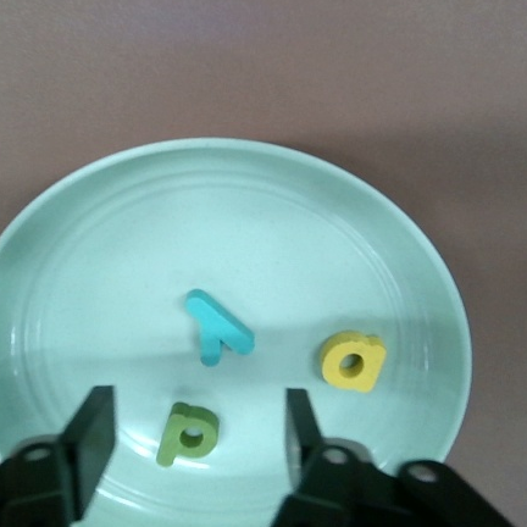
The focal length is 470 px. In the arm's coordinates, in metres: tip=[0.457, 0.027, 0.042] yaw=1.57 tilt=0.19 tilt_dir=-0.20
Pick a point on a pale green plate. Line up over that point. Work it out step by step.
Pale green plate: at (301, 250)
Spot straight below the gripper: (210, 354)
Offset right in the image ≈ 0.037 m
Offset up in the image ≈ 0.046 m
Image right, in the arm's axes = (cos(yaw), sin(yaw)) = (cos(1.57), sin(1.57)) = (0.001, 1.000)
Image up, in the arm's axes = (-sin(yaw), cos(yaw)) = (-1.000, 0.001)
Move = offset right · image right + offset up · image up = 0.037 · (0.001, 1.000) + 0.046 · (-1.000, 0.001) = (-0.046, 0.037) m
Goal = tip + move = (0.457, 0.027) + (-0.046, 0.037) = (0.411, 0.064) m
Distance to move = √((-0.046)² + 0.037²) = 0.059 m
Lined up already (within 0.02 m)? 0.059 ≥ 0.02, so no
